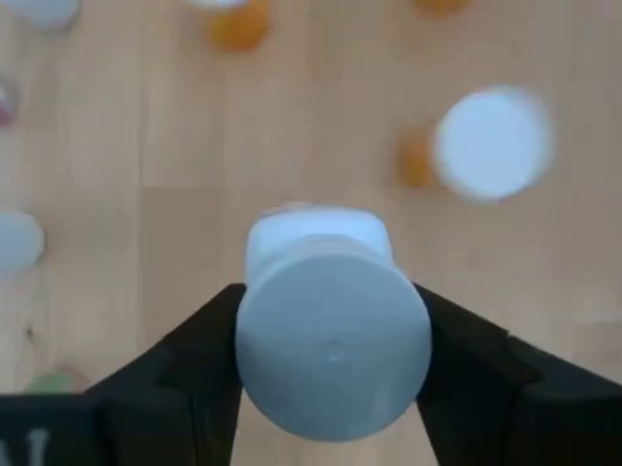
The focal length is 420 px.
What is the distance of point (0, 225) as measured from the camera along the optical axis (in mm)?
193

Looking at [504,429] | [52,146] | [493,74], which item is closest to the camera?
[504,429]

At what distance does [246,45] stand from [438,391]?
205 mm

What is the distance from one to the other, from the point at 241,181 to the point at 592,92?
206 mm

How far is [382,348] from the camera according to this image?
0.266 feet

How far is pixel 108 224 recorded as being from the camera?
8.99 inches

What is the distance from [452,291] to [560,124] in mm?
113

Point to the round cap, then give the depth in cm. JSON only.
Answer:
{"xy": [255, 343], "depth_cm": 7.9}

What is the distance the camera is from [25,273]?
22.6 cm

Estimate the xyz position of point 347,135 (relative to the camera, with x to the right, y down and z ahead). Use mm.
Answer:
(20, -55, 238)

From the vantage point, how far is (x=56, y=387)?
218mm

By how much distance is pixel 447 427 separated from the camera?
0.256 feet

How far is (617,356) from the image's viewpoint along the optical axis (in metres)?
0.26

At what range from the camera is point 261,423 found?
24.6 centimetres

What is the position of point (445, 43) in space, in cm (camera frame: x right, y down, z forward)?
(7.4, -10.6, 24.0)

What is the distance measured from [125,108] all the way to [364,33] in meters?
0.14

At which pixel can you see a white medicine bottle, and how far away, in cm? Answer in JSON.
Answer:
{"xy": [333, 343], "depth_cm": 8.0}

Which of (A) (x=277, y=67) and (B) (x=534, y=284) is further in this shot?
(B) (x=534, y=284)

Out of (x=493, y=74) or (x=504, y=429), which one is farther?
(x=493, y=74)
